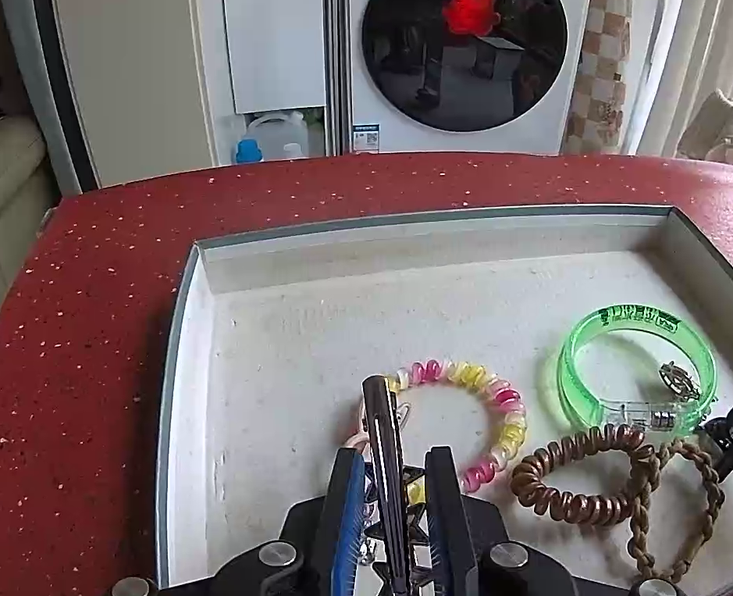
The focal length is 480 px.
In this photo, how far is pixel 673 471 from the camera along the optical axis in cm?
16.5

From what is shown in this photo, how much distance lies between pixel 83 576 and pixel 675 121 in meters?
1.345

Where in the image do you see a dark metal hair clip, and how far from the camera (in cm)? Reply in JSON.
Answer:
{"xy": [387, 484], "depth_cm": 10.9}

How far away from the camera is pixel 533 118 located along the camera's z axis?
1.151 metres

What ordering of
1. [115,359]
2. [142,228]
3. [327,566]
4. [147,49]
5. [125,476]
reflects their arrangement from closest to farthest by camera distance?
[327,566] → [125,476] → [115,359] → [142,228] → [147,49]

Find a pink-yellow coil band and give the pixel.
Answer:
[469,422]

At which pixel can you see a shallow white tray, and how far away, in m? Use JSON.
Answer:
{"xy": [250, 351], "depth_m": 0.223}

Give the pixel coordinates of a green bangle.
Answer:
[637, 371]

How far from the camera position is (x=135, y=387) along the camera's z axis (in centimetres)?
21.3

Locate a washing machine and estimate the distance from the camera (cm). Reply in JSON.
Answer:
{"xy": [469, 8], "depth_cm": 94.5}

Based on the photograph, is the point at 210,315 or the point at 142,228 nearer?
the point at 210,315

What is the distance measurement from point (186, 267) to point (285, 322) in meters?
0.056

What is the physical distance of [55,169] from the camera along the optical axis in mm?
832

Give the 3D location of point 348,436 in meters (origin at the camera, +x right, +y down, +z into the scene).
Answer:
(-0.008, 0.055, 0.189)

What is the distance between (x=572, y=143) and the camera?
1.264 m

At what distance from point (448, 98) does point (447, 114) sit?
0.146ft

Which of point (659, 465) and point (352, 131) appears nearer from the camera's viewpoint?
point (659, 465)

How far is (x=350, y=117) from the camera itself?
108.8cm

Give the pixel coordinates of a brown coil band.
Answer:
(578, 480)

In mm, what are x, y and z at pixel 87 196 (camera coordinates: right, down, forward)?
(-233, -89, 350)

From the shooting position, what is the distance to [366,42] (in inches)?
39.03

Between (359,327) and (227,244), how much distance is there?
7.8 cm

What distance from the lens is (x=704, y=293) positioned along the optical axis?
0.788ft
